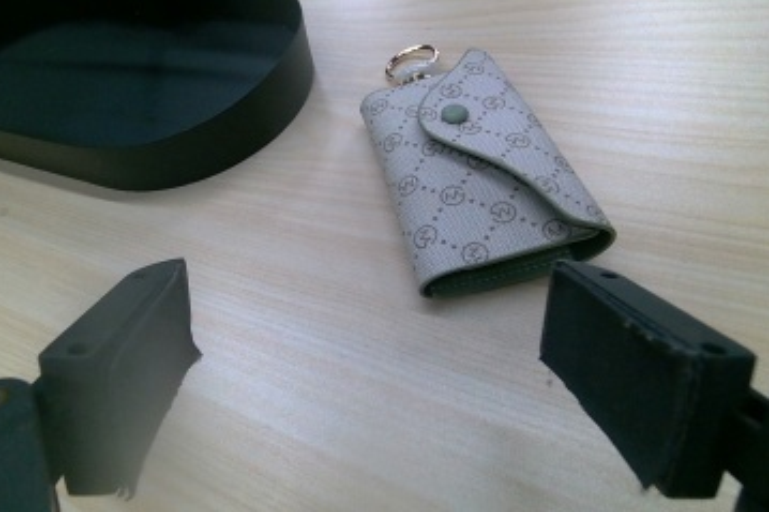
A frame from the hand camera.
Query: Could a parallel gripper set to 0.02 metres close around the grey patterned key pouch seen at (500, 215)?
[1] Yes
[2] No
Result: [2]
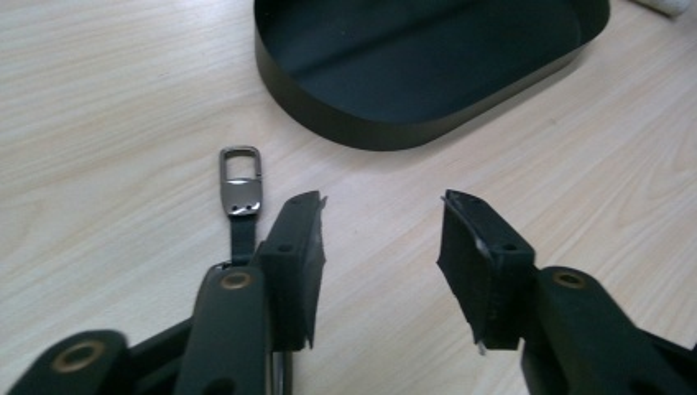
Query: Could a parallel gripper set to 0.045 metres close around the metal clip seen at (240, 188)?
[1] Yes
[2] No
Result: [1]
